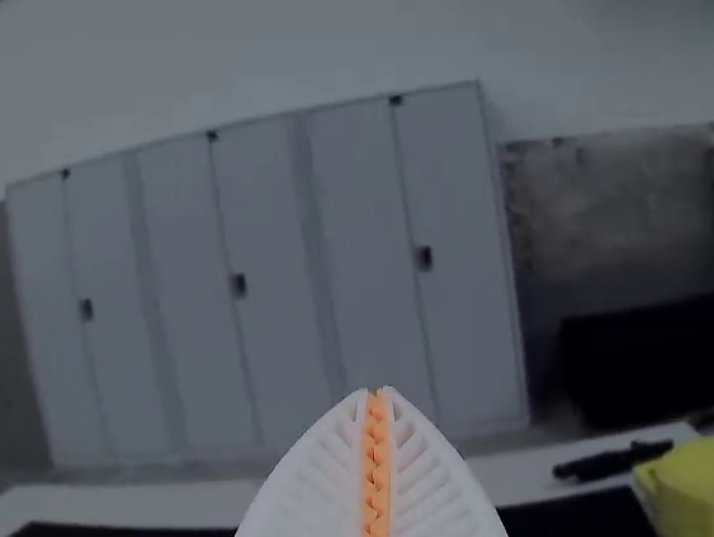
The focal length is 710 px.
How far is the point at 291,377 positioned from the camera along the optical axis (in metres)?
3.583

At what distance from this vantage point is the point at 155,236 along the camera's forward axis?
360.1 cm

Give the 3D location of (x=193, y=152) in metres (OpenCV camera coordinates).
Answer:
(-0.847, -0.601, 3.513)

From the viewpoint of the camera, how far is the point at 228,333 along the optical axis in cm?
360.6

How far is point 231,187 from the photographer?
3.506 metres

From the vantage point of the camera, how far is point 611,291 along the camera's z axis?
11.891ft

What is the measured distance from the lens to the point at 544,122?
3408mm

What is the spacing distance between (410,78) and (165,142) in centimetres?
131.0

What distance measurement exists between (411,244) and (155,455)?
6.116ft

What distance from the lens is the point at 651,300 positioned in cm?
359.7

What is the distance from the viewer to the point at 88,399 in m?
3.761

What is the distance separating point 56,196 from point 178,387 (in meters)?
1.301

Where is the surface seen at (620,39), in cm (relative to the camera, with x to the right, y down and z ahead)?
(139.0, -122.2, 328.6)

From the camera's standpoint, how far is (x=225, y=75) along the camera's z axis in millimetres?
3427

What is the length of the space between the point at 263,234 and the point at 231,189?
0.282 meters

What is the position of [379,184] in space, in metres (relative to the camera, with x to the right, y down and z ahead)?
(0.110, -0.406, 3.399)

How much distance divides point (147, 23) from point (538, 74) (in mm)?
2083

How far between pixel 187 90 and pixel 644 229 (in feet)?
8.411
